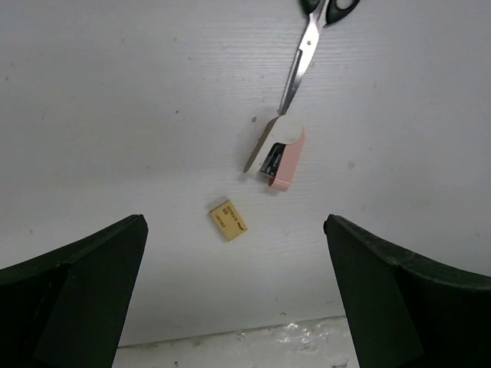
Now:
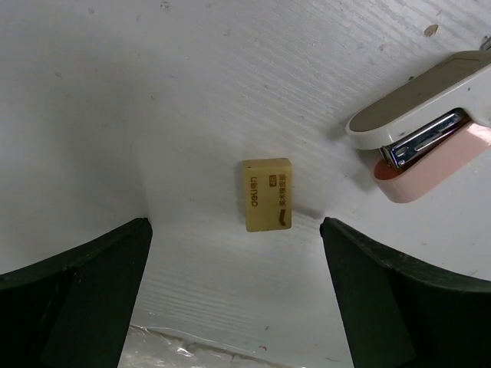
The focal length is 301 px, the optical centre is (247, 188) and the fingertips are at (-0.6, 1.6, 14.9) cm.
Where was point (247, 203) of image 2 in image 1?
[220, 227]
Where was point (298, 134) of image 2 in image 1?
[227, 186]
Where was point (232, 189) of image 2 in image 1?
[211, 227]
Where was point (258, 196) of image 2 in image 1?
[223, 221]
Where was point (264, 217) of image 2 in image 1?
[231, 230]
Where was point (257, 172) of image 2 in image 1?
[216, 211]
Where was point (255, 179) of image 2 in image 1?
[217, 214]
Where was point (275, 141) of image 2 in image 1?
[218, 194]
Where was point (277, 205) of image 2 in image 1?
[234, 221]
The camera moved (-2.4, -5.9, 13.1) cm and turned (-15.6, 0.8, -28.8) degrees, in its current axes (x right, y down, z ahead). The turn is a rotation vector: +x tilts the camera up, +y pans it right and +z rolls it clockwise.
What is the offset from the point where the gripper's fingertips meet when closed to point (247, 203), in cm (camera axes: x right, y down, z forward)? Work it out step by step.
In image 1: (220, 227)
Lens distortion: small
Corrected for the turn = (220, 227) rotated by (15.6, -0.8, 28.8) degrees = (220, 129)
Disparity in y = 129 − 203 = -74 px
Pixels from centre = 129 − 188 = -59 px
Depth = (focal length × move down − pixels from centre × move ahead) ÷ disparity = (301 × (-5.9) − (-59) × 13.1) ÷ (-74) = (-1775.9 − (-772.9)) ÷ (-74) = -1003 ÷ (-74) = 13.6 cm
Right of the camera = (x − centre x) × depth ÷ focal length = (247 − 247) × 13.6 ÷ 301 = 0.0 cm
Down from the camera = (y − centre y) × depth ÷ focal length = (203 − 188) × 13.6 ÷ 301 = 0.7 cm
From the fingertips = (right, down, depth) − fingertips = (0.0, 0.7, 13.6) − (-0.6, 1.6, 14.9) = (0.6, -0.9, -1.3) cm
Would closing now pinch that exact spot? maybe
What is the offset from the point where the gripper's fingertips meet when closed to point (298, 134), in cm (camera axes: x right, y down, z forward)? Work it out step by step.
In image 1: (227, 186)
Lens distortion: small
Corrected for the turn = (227, 186) rotated by (15.6, -0.8, 28.8) degrees = (246, 94)
Disparity in x = 246 − 298 = -52 px
Pixels from centre = 246 − 247 = -1 px
Depth = (focal length × move right − pixels from centre × move ahead) ÷ disparity = (301 × (-2.4) − (-1) × 13.1) ÷ (-52) = (-722.4 − (-13.1)) ÷ (-52) = -709.3 ÷ (-52) = 13.6 cm
Right of the camera = (x − centre x) × depth ÷ focal length = (298 − 247) × 13.6 ÷ 301 = 2.3 cm
Down from the camera = (y − centre y) × depth ÷ focal length = (134 − 188) × 13.6 ÷ 301 = -2.4 cm
From the fingertips = (right, down, depth) − fingertips = (2.3, -2.4, 13.6) − (-0.6, 1.6, 14.9) = (2.9, -4.0, -1.3) cm
Would closing now pinch that exact spot? no
